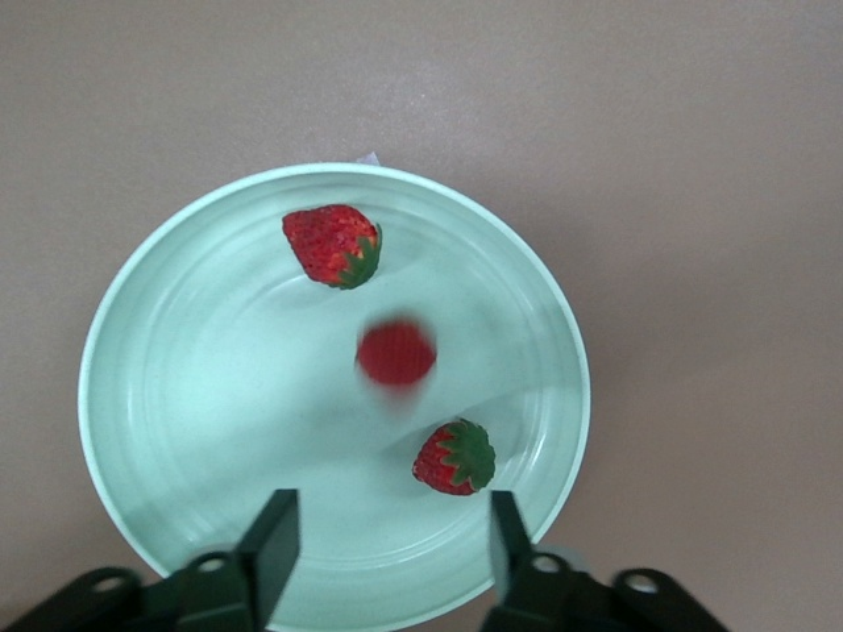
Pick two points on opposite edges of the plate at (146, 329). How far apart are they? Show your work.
Physical size: about 19.5 cm
Opposite edges: (110, 286), (561, 506)
Size in the image = sqrt((561 - 110)^2 + (506 - 286)^2) = 502 px
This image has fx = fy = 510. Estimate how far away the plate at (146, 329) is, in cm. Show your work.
Depth = focal length * physical size / size in the image = 510 * 19.5 / 502 = 19.8 cm
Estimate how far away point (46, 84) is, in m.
0.189
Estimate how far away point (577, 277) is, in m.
0.226
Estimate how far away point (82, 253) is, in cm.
20.3
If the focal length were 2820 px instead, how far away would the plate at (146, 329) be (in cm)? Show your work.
Depth = focal length * physical size / size in the image = 2820 * 19.5 / 502 = 109.5 cm
